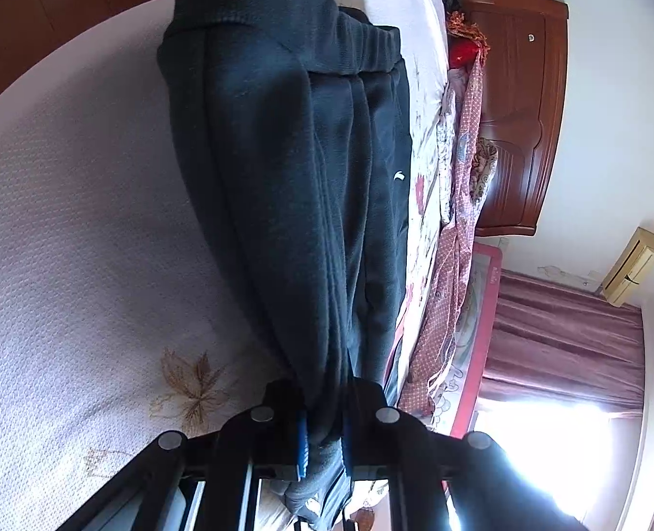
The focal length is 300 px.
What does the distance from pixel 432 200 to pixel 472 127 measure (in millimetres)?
525

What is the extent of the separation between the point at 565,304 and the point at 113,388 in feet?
10.102

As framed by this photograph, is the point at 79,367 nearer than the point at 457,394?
Yes

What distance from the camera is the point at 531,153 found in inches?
57.40

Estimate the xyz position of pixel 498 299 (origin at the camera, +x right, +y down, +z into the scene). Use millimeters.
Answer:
(1547, 279, 2351)

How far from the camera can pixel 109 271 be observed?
0.081 meters

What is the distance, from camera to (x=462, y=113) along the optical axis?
0.938 metres

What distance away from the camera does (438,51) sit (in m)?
0.624

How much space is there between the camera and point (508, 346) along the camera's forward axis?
2.085 meters

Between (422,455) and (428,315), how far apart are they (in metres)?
1.016

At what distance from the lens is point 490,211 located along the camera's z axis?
195.6 cm

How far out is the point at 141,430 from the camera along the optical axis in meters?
0.096

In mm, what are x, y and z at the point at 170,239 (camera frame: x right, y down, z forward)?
(-60, -11, 104)

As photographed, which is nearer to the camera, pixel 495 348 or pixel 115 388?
pixel 115 388

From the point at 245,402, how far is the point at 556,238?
262.6 cm

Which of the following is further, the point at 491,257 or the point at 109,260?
the point at 491,257

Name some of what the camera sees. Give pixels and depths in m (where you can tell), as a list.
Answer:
- pink bed rail (480, 328): 1.702 m
- ribbed waistband (360, 53)
- wooden headboard (514, 106): 1.272 m
- white bedspread (54, 251)
- red patterned blanket (460, 251): 1.118 m

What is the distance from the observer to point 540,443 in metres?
1.605
